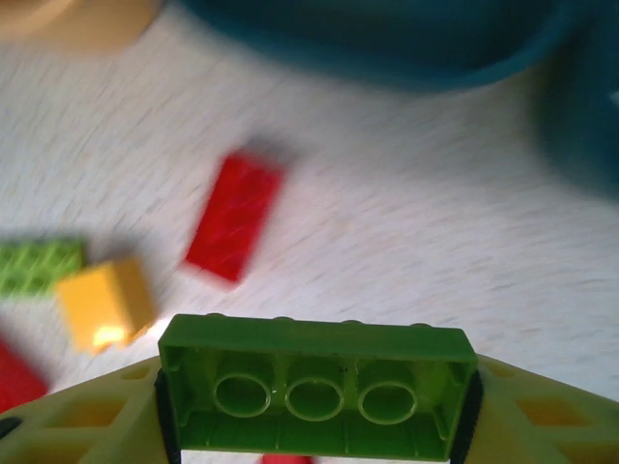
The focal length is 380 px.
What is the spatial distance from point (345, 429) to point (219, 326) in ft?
0.128

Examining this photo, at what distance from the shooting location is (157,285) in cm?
21.8

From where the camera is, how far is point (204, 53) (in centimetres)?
19.9

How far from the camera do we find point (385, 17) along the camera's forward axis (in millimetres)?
187

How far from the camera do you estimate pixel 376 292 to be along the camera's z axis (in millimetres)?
209

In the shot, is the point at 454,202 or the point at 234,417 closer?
the point at 234,417

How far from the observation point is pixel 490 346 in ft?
0.685

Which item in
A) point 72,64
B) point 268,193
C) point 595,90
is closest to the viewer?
point 595,90

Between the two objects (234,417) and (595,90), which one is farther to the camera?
(595,90)

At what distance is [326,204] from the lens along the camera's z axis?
20.5 cm

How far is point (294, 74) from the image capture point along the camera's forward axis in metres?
0.197

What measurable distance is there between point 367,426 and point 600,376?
0.191 m

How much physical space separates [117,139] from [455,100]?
0.599 feet

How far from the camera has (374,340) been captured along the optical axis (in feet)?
0.260

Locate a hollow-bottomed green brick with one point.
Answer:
(317,353)

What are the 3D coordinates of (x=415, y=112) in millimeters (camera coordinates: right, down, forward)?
(54, -64, 196)

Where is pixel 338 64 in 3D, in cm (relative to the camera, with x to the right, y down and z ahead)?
(1.0, -6.0, 13.2)

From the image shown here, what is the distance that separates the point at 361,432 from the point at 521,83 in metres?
0.186
